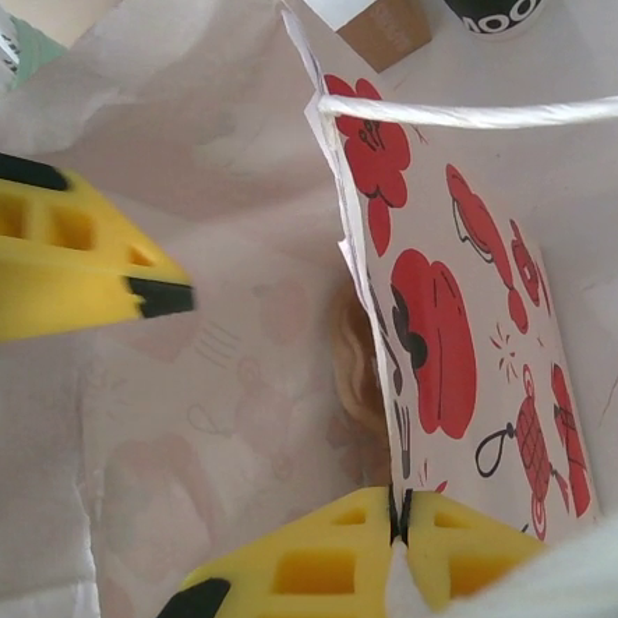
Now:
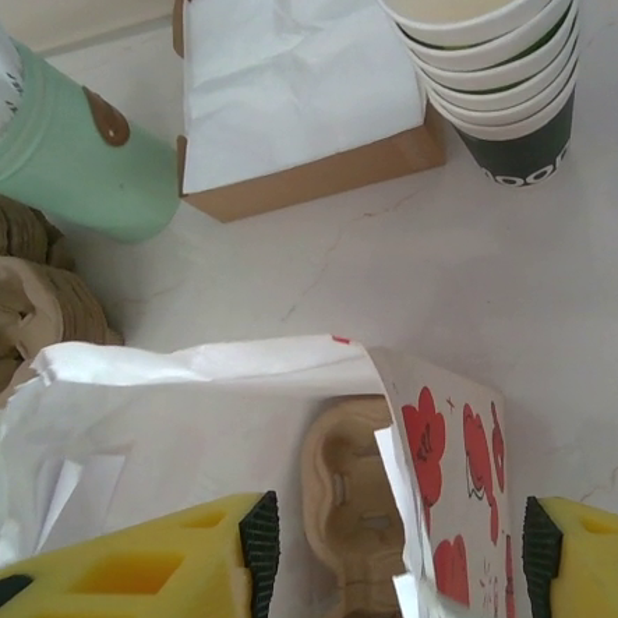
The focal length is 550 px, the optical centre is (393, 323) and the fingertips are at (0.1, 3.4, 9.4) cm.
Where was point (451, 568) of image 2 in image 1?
[432, 290]
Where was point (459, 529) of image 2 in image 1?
[445, 261]
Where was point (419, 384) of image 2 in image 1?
[353, 70]
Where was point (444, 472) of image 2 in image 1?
[411, 187]
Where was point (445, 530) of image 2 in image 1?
[416, 244]
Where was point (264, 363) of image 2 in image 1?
[165, 31]
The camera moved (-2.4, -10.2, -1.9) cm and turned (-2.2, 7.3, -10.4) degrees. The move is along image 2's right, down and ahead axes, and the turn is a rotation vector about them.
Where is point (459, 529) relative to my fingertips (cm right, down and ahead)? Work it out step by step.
Same point in image 1: (445, 261)
Lens distortion: small
With the camera's turn undone = (445, 261) rotated by (2.2, -7.3, 10.4) degrees = (387, 244)
Parallax in y = 244 - 529 = -285 px
Pixels from centre = 244 - 323 = -79 px
Depth = (focal length * move down - pixels from centre * move ahead) / parallax = (550 * (-10.2) - (-79) * (-1.9)) / (-285) = (-5610 - 150.1) / (-285) = -5760.1 / (-285) = 20.2 cm
Right of the camera = (x - centre x) * depth / focal length = (459 - 393) * 20.2 / 550 = 2.4 cm
Down from the camera = (y - centre y) * depth / focal length = (529 - 323) * 20.2 / 550 = 7.6 cm
From the fingertips = (right, down, depth) - fingertips = (2.4, 7.6, 20.2) - (0.1, 3.4, 9.4) = (2.3, 4.2, 10.8) cm
Between the fingers? no
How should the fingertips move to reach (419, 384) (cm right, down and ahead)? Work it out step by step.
Same point in image 1: (353, 70)
Lens distortion: small
With the camera's turn undone = (353, 70) rotated by (2.2, -7.3, 10.4) degrees = (331, 31)
Parallax in y = 31 - 384 = -353 px
Pixels from centre = 31 - 323 = -292 px
Depth = (focal length * move down - pixels from centre * move ahead) / parallax = (550 * (-10.2) - (-292) * (-1.9)) / (-353) = (-5610 - 554.8) / (-353) = -6164.8 / (-353) = 17.5 cm
Right of the camera = (x - centre x) * depth / focal length = (419 - 393) * 17.5 / 550 = 0.8 cm
Down from the camera = (y - centre y) * depth / focal length = (384 - 323) * 17.5 / 550 = 1.9 cm
From the fingertips = (right, down, depth) - fingertips = (0.8, 1.9, 17.5) - (0.1, 3.4, 9.4) = (0.7, -1.5, 8.1) cm
Between the fingers? no
